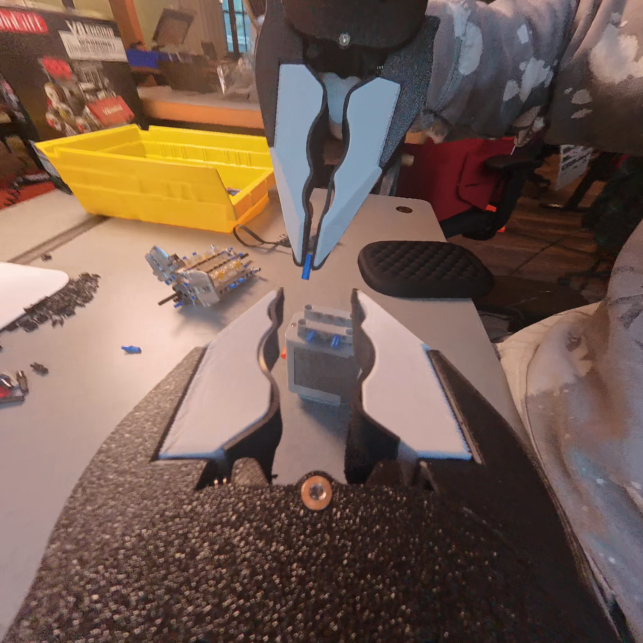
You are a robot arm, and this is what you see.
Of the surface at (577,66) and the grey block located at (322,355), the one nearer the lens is the grey block located at (322,355).
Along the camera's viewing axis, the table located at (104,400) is 22.2 centimeters out.
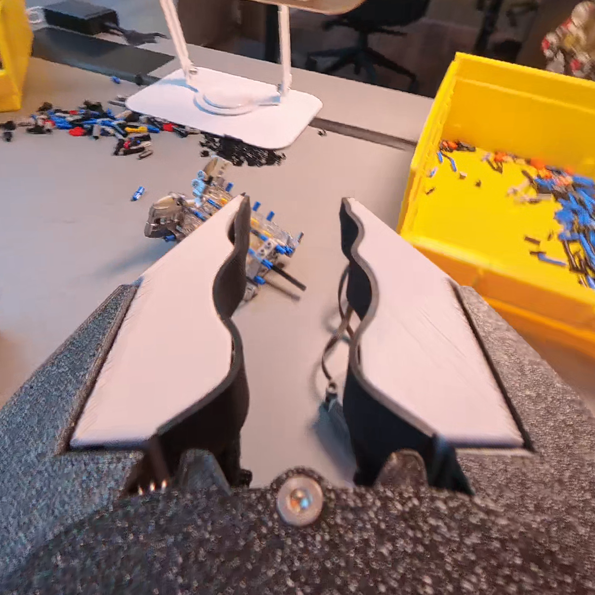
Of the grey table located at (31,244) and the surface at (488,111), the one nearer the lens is the grey table located at (31,244).
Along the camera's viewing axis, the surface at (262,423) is 25.7 centimeters out.
